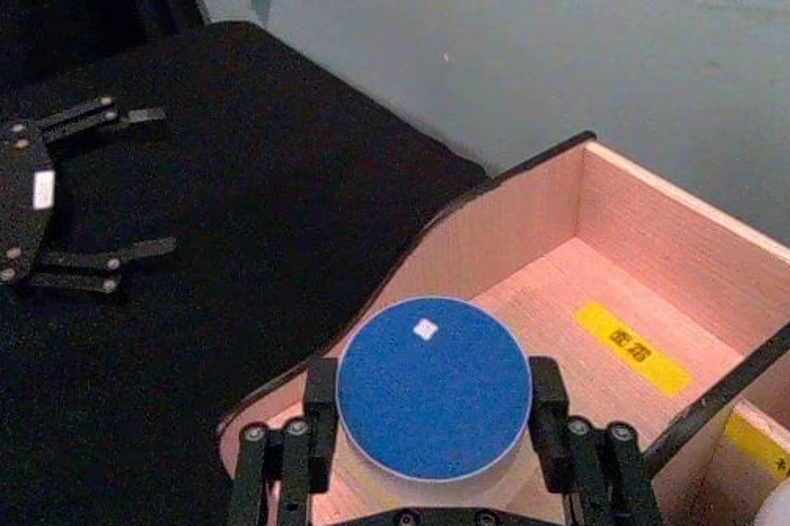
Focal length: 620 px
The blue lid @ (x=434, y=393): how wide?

Around 4.7 centimeters across.

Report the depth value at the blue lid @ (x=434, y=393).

Maybe 14.8 centimeters.

